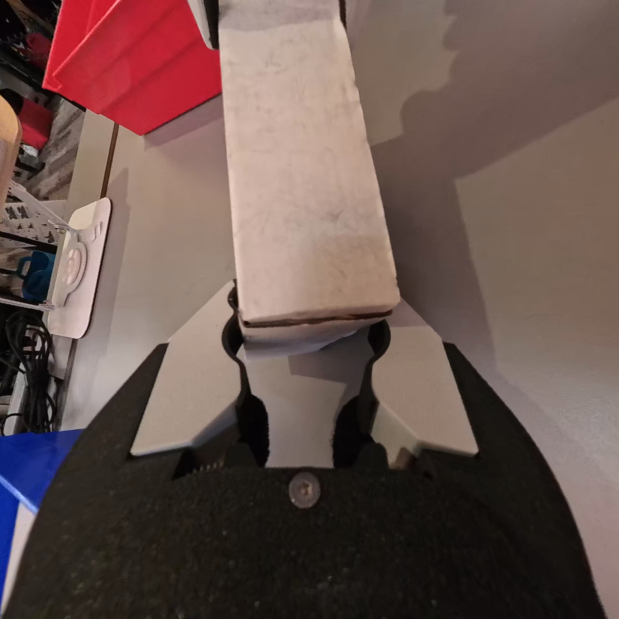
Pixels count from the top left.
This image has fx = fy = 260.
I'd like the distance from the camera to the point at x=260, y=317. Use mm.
About 80 millimetres
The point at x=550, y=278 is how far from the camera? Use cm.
About 12.8 centimetres
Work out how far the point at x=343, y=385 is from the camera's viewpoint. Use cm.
About 17.5 centimetres
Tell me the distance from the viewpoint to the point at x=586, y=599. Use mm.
About 41 millimetres
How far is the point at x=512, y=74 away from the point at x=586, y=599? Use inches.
About 8.8 inches
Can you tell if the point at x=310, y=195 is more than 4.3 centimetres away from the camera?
Yes
